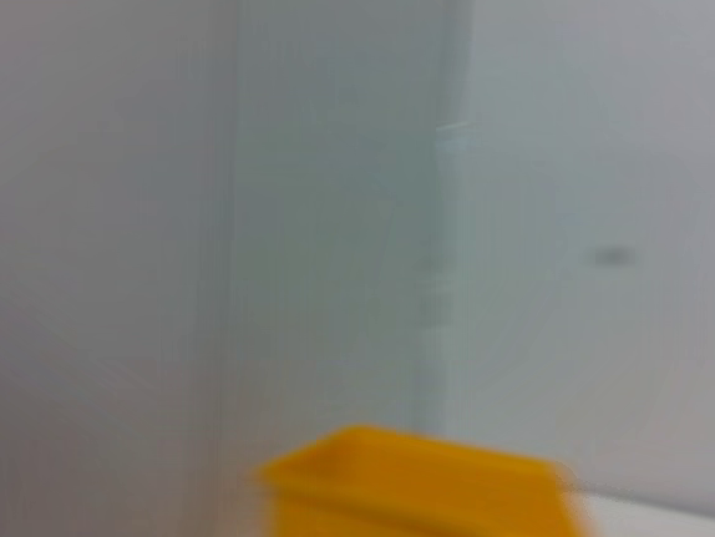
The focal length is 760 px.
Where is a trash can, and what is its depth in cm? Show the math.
Pixel: (416, 491)
Endpoints: (264, 492), (571, 492)
Apparent size = 571 - 264 = 307 px
Physical size ≈ 22.8 cm
Depth = focal length * physical size / apparent size = 760 * 22.8 / 307 = 56.4 cm
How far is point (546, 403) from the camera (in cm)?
87.2
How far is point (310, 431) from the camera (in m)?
0.727
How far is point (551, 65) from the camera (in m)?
0.843
